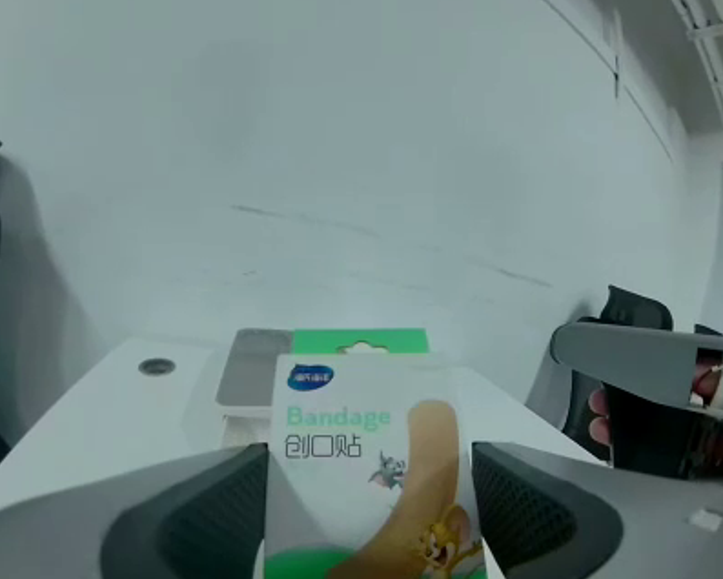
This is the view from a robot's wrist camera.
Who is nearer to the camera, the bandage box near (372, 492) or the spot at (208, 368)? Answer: The bandage box near (372, 492).
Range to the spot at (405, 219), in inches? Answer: 26in.
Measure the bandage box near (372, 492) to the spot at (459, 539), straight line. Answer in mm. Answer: 33mm.
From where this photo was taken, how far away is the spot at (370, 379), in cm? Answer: 10cm.
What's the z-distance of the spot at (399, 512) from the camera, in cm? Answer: 7cm.
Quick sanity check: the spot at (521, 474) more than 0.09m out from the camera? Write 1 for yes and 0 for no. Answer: 0
